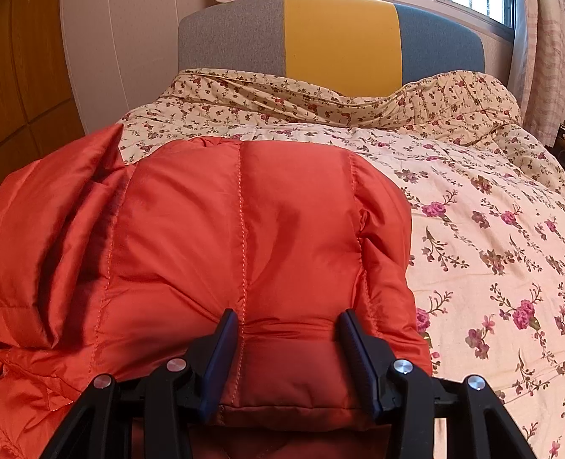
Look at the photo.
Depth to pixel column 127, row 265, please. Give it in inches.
4.3in.
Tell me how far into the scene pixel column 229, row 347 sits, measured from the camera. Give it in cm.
Close to 8.9cm.
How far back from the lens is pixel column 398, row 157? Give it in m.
That's 0.277m.
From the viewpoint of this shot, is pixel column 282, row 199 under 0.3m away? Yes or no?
yes
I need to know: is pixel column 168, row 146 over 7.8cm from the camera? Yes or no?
yes
